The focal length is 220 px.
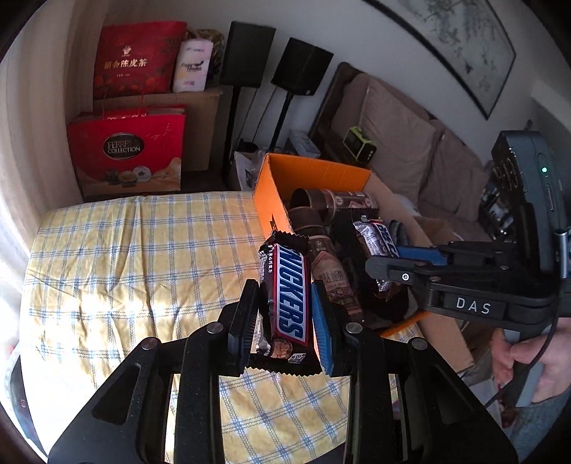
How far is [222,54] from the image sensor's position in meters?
0.544

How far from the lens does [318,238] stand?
0.253 meters

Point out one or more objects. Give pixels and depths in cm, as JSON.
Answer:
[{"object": "sofa", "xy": [403, 143], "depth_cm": 87.5}, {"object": "yellow checked tablecloth", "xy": [125, 271], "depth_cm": 22.3}]

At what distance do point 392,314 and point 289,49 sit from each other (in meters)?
0.872

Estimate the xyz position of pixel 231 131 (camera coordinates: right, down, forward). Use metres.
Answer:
(-0.202, -0.385, 0.785)

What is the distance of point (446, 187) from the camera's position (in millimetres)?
1167

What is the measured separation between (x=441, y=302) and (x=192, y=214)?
1.070 ft

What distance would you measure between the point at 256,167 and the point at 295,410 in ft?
2.094

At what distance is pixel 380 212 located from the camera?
41.7 centimetres

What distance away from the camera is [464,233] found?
3.848 feet

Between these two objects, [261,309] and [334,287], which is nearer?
[261,309]

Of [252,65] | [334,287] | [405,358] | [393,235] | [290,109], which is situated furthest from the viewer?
[290,109]

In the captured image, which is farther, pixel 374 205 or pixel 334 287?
pixel 374 205

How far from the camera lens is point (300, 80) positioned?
26.75 inches

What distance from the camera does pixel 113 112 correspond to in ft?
1.177

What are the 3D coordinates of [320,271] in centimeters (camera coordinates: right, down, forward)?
(3.9, 4.4, 22.7)

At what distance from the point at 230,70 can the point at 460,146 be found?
1525 millimetres

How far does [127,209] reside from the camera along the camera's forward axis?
10.96 inches
